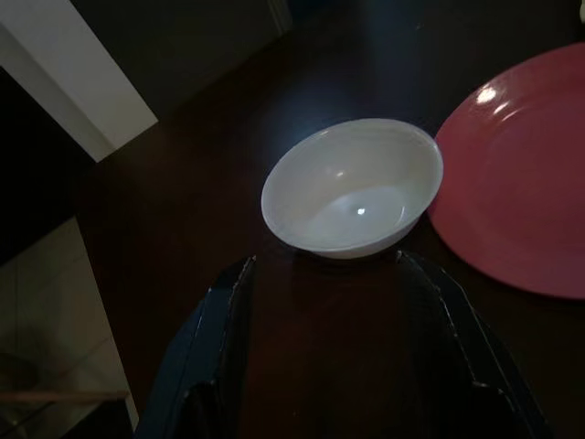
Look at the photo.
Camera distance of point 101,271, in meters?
About 0.410 meters.
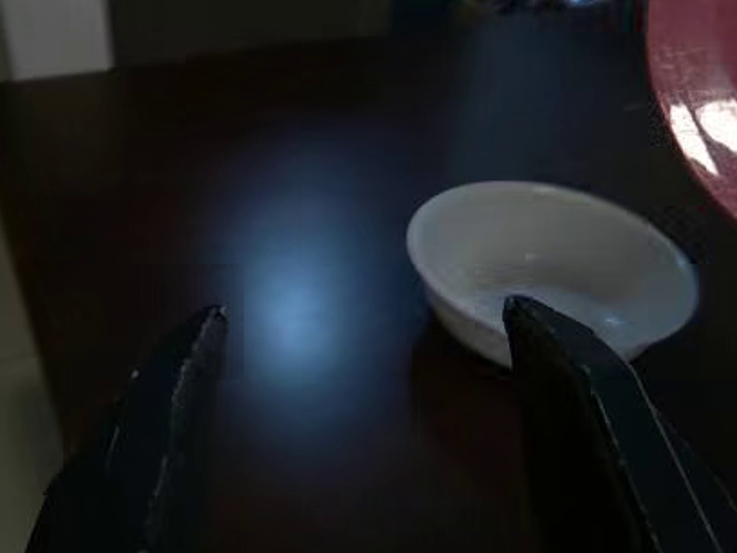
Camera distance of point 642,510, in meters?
About 0.071 meters.
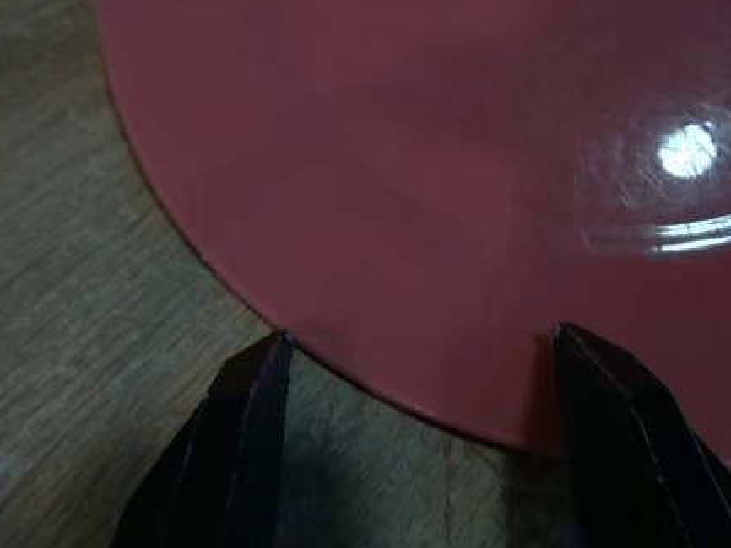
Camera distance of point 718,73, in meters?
About 0.125 meters.
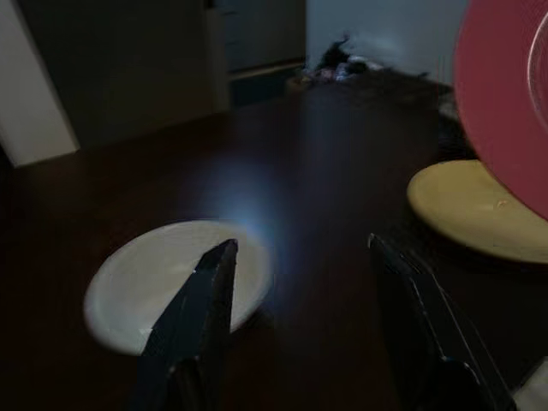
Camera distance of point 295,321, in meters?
About 0.288 meters.
